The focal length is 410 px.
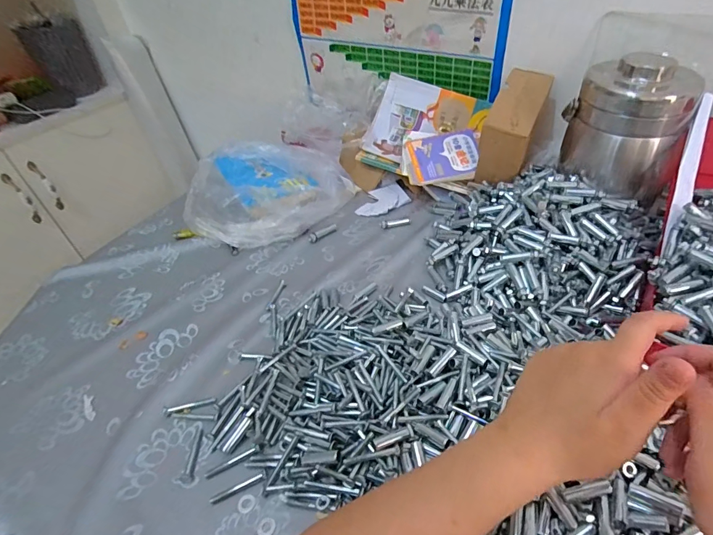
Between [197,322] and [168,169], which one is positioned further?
[168,169]

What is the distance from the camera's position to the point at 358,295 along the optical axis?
577mm

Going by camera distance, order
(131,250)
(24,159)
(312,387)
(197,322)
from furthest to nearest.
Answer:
(24,159), (131,250), (197,322), (312,387)

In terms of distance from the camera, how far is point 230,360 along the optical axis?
0.53 m

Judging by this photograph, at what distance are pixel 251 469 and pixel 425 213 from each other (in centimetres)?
48.2

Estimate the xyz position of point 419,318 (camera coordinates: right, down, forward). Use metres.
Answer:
(0.083, 0.066, 0.519)

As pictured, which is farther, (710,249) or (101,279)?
(101,279)

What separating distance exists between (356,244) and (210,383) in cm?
30.4

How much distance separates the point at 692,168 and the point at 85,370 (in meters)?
0.82

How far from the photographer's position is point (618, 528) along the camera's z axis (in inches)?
12.02

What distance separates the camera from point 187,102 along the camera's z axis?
1.39m

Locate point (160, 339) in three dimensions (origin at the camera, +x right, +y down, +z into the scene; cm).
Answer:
(-25.7, 9.7, 56.8)

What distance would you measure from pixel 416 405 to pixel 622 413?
253 mm

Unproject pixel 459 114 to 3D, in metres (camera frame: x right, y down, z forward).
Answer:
(0.202, -0.294, 0.777)

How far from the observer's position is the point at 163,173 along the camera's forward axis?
1424 mm

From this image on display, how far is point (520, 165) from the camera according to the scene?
2.165 ft

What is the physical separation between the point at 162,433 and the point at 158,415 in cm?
2.2

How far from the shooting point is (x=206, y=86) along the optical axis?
130.9cm

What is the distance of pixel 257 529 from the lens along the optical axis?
0.38 m

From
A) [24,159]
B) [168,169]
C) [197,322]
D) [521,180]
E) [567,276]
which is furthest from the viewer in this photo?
[168,169]

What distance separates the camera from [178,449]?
17.63 inches

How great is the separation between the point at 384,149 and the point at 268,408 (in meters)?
0.53

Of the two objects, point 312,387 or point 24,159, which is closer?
point 312,387
